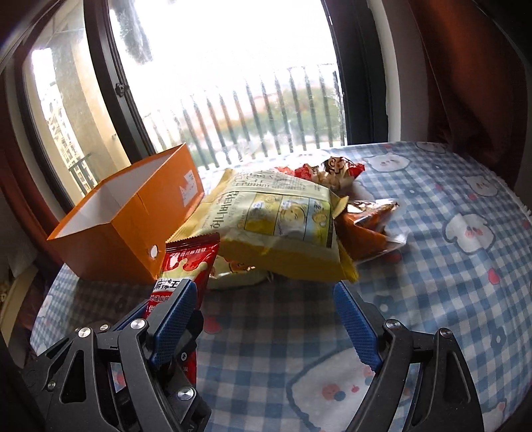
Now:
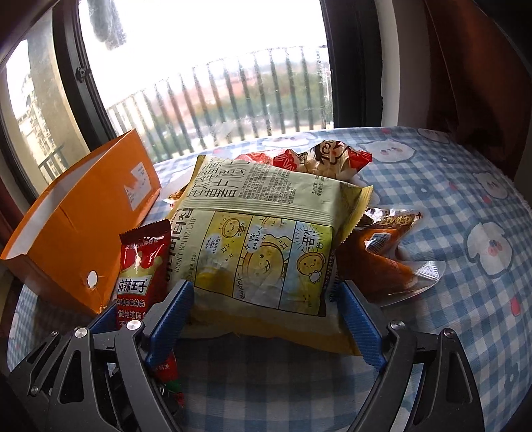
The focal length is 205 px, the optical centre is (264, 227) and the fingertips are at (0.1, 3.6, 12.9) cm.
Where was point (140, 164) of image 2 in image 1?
[190, 172]
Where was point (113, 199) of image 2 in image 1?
[172, 195]
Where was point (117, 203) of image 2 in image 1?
[174, 199]
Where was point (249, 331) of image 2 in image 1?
[279, 270]
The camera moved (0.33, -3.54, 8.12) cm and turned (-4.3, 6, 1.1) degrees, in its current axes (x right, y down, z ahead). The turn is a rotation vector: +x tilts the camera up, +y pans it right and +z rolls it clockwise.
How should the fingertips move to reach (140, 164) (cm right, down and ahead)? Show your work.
In image 1: (190, 172)
Lens distortion: too large to triangulate
Depth ≈ 24.4 cm
Right of the camera ≈ -17.9 cm
Down from the camera ≈ -9.0 cm
Offset = (right, down, depth) − fingertips = (-17.9, -9.0, 24.4) − (0.1, 3.6, 12.9) = (-18.0, -12.6, 11.5) cm
Would closing now pinch that exact spot? no
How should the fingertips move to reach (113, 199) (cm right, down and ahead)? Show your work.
In image 1: (172, 195)
Lens distortion: too large to triangulate
Depth ≈ 19.1 cm
Right of the camera ≈ -17.8 cm
Down from the camera ≈ -3.3 cm
Offset = (right, down, depth) − fingertips = (-17.8, -3.3, 19.1) − (0.1, 3.6, 12.9) = (-17.9, -6.9, 6.2) cm
Would closing now pinch that exact spot? no
